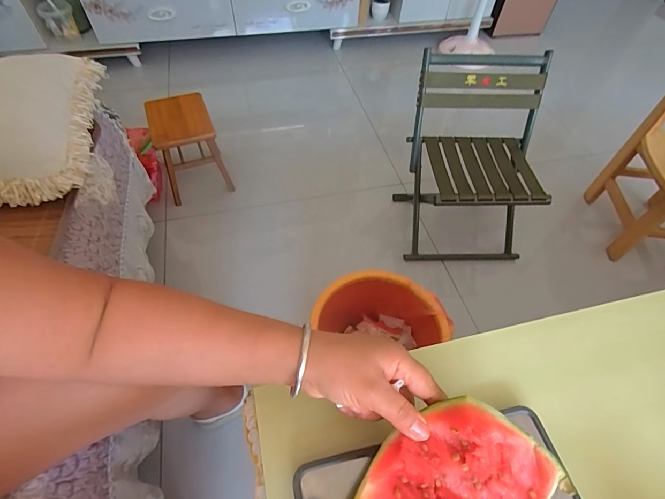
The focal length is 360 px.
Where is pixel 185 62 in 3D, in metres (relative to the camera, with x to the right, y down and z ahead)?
(-0.686, -0.870, 1.674)

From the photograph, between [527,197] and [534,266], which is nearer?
[527,197]

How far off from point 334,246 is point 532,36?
1.88 m

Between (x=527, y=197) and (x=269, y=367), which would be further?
(x=527, y=197)

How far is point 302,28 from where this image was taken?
1.75 meters

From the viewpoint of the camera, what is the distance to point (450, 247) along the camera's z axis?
4.716 ft

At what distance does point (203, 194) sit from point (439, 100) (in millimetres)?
779

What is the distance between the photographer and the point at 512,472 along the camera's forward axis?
271mm

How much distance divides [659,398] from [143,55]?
6.570 ft

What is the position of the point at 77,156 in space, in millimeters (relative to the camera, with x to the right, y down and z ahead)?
(-408, -149, 574)

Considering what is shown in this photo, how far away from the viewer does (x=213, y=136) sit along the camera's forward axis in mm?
1044

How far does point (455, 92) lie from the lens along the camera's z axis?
96.8 centimetres

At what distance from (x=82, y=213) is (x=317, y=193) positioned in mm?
747

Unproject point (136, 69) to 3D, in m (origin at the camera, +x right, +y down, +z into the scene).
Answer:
(-0.899, -0.825, 1.644)

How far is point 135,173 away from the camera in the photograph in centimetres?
86.3

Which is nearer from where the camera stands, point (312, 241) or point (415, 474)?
point (415, 474)

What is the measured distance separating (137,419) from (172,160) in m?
0.84

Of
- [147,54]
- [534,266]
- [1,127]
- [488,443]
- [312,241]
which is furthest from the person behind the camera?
[147,54]

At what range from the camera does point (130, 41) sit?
1.53 m

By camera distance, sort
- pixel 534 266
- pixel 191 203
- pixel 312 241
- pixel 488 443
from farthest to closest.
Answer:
pixel 534 266 → pixel 312 241 → pixel 191 203 → pixel 488 443

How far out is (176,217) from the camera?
1152 mm

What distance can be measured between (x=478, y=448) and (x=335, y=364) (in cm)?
12.2

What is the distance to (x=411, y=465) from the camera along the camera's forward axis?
27.5 cm
